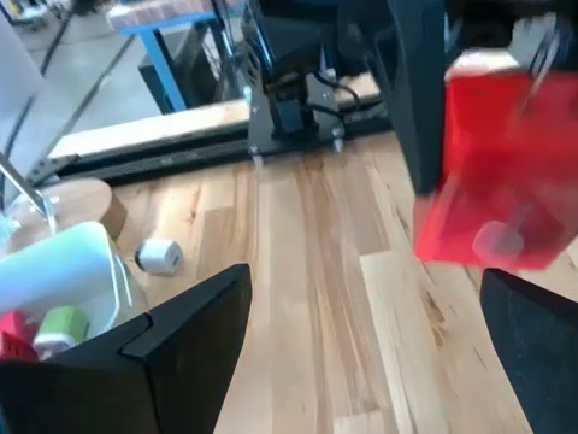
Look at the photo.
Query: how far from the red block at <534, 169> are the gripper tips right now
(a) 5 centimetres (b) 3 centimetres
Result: a
